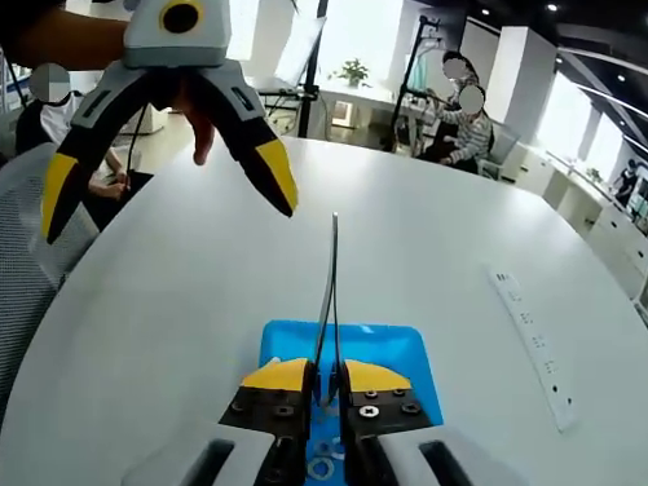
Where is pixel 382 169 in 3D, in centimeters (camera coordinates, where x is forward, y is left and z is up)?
(61.4, -13.6, 17.1)

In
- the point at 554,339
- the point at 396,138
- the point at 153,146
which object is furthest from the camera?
the point at 153,146

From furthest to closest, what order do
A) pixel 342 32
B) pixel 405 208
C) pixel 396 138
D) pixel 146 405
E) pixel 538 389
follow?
pixel 342 32 > pixel 396 138 > pixel 405 208 > pixel 538 389 > pixel 146 405

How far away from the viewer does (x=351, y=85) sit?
103.61 inches

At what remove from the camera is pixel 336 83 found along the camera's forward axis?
2639 mm

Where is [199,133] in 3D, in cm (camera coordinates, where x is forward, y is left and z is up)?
(20.4, 10.7, 9.3)

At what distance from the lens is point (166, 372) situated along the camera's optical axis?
183 millimetres

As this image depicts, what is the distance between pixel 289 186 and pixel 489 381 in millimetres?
268

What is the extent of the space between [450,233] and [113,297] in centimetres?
49.7

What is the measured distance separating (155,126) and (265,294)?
3.50 m

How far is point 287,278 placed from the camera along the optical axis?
0.30 metres

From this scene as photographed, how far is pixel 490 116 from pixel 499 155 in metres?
2.18

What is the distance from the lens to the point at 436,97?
156.6 centimetres

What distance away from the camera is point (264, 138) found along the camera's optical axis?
16.2 cm

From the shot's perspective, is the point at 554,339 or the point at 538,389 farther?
the point at 554,339

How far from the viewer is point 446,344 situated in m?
0.26

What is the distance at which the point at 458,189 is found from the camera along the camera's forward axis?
62.0 cm

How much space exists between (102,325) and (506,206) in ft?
2.76

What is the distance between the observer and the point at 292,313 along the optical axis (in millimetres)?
262

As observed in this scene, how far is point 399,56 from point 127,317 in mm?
4154

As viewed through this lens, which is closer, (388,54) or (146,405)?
(146,405)

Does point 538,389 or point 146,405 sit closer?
point 146,405

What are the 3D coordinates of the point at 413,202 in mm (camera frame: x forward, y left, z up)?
(505, -172, 78)
